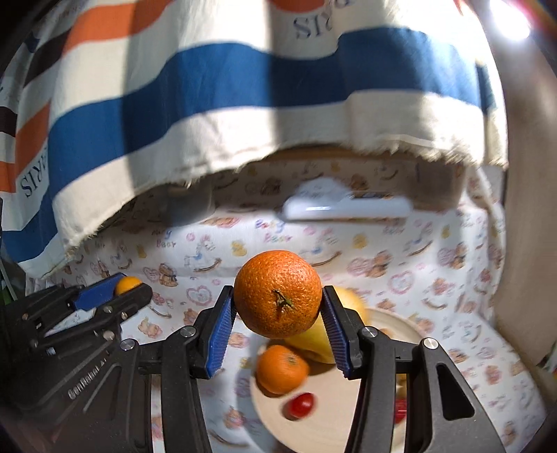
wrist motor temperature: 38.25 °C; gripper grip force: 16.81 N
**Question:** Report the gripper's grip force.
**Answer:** The gripper's grip force is 16.81 N.

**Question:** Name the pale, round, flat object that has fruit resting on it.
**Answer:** It is a plate.

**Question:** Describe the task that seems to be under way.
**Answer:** The gripper is holding a round orange fruit above a plate, either picking it up or placing it.

**Question:** The mandarin at (276, 293) from point (294, 88), distance?
**Answer:** Close to 8.6 inches.

**Question:** need distance point (94, 253) to point (369, 300)
**Answer:** About 16.1 inches, straight-line.

**Question:** What depth would a depth sensor at the camera report for the plate at (334, 415)?
**Answer:** Roughly 5.5 inches.

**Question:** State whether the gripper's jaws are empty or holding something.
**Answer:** Holding something

